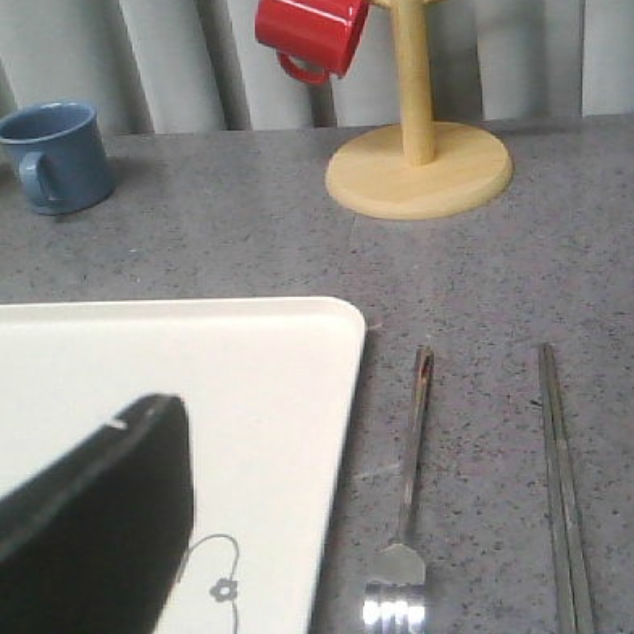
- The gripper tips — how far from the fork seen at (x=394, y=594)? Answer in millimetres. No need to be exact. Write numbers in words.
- two hundred forty-four millimetres
